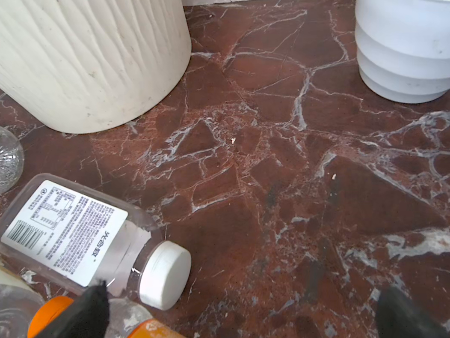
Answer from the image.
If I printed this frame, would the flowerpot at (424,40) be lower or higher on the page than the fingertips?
higher
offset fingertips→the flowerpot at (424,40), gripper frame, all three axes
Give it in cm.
right: 14.2 centimetres / up: 4.9 centimetres / forward: 15.9 centimetres
